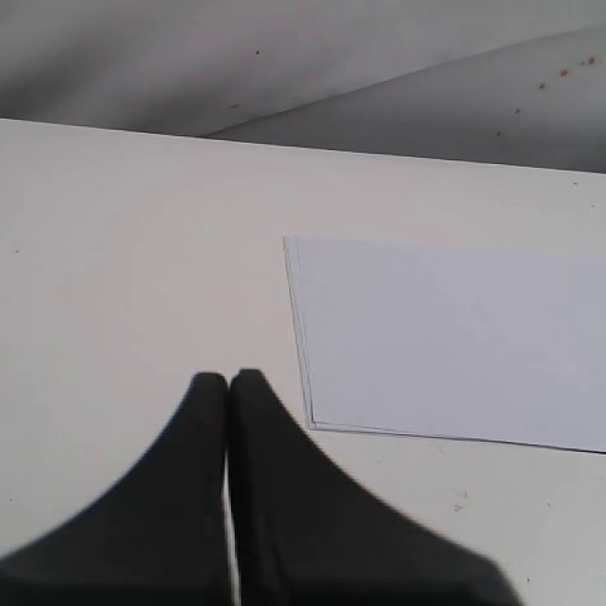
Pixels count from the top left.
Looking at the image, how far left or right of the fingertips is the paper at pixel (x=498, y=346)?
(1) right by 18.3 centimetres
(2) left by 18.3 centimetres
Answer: 1
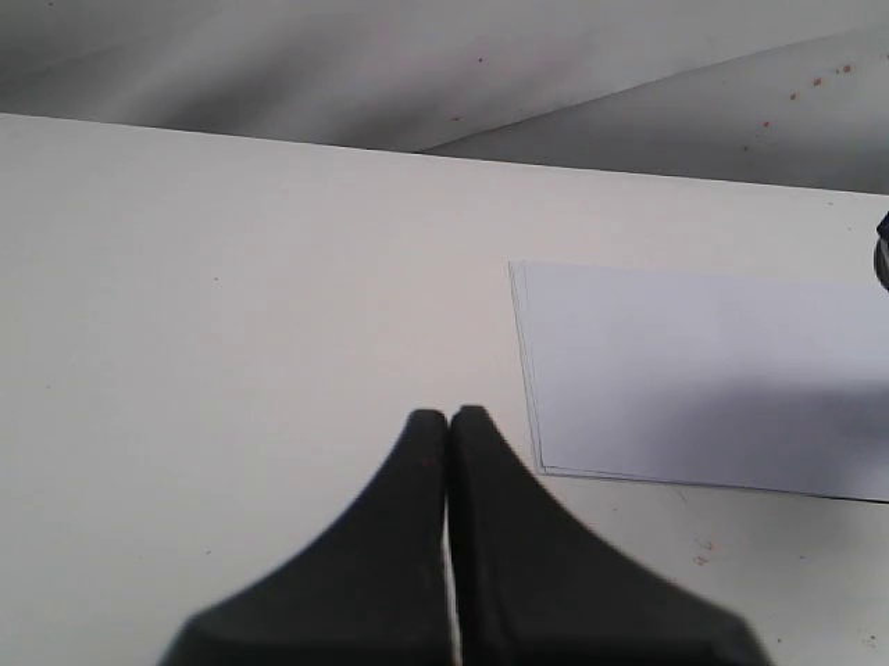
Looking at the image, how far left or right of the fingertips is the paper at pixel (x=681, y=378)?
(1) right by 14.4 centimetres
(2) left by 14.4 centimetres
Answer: 1
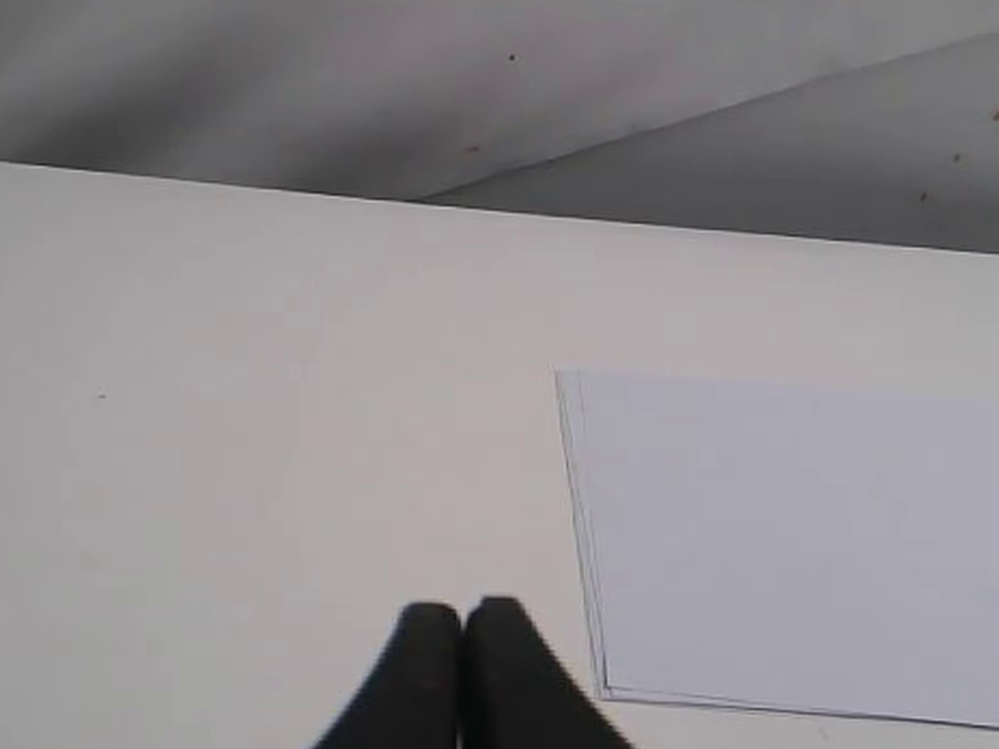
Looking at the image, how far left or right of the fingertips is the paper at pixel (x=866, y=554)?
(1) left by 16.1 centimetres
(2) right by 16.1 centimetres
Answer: 2
